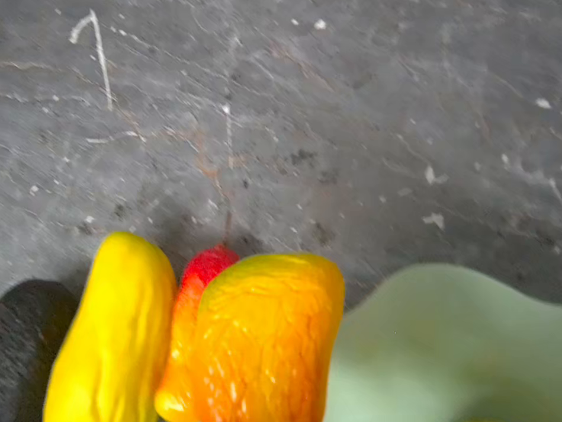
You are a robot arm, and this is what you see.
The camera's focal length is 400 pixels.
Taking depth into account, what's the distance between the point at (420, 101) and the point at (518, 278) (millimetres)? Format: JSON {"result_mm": 107}
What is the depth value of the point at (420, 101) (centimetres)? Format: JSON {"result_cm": 24.2}
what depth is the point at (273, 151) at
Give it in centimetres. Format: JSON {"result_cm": 24.1}
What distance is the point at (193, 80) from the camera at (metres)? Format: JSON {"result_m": 0.253}
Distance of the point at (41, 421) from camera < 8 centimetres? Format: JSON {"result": false}
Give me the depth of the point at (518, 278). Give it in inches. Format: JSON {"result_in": 8.7}
